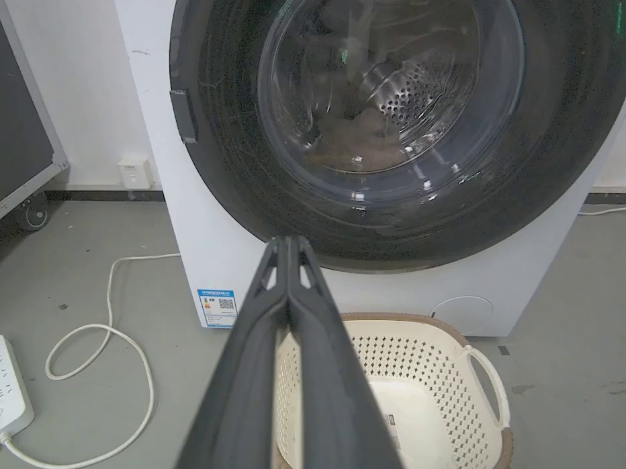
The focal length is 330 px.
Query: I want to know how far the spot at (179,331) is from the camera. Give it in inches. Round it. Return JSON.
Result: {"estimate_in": 27}
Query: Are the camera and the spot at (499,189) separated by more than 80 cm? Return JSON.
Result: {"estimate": false}
